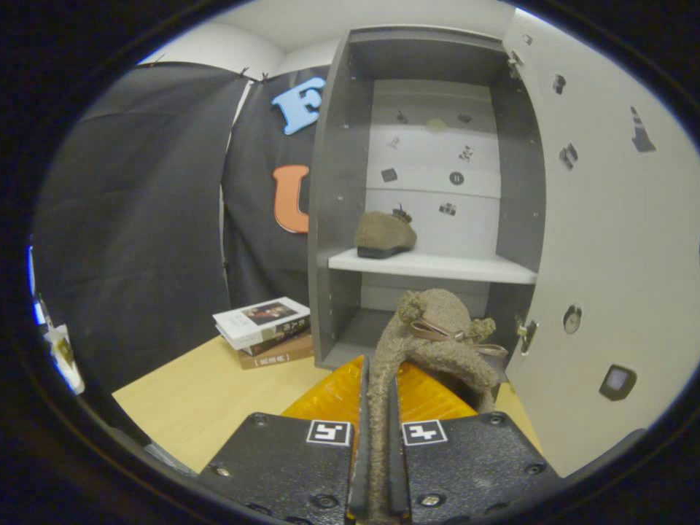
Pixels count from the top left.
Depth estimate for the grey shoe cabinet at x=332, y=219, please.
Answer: ~40 cm
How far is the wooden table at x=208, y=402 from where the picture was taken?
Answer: ~35 cm
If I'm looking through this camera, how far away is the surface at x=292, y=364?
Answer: ~53 cm
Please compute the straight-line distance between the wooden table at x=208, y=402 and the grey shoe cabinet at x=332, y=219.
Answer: ~50 cm
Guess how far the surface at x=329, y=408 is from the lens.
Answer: ~9 cm
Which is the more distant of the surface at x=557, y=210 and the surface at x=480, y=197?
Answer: the surface at x=480, y=197
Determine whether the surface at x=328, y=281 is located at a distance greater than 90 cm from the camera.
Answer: no
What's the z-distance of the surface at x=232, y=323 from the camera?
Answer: ~53 cm
